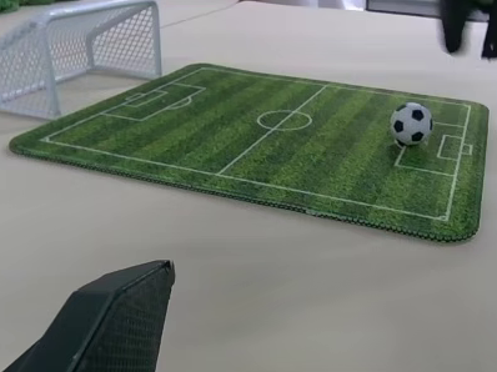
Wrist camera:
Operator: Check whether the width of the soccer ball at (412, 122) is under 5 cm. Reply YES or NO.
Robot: YES.
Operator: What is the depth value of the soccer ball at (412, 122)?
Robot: 25.5 cm.
